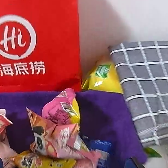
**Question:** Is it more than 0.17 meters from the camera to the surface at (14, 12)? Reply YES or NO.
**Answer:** YES.

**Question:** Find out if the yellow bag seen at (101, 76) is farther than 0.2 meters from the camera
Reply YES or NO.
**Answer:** YES.

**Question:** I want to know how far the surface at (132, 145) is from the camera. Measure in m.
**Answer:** 0.238 meters.

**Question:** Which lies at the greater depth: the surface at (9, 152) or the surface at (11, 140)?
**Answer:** The surface at (11, 140).

